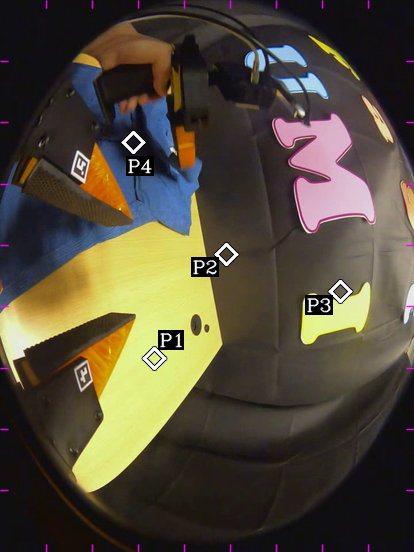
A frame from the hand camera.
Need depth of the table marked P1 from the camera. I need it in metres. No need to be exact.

0.28 meters.

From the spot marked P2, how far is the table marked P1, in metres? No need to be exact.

0.37 meters.

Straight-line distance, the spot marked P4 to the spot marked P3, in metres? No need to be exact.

0.66 meters.

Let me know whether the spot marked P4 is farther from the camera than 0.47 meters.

Nope.

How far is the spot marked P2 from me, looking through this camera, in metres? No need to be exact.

0.54 meters.

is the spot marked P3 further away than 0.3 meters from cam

Yep.

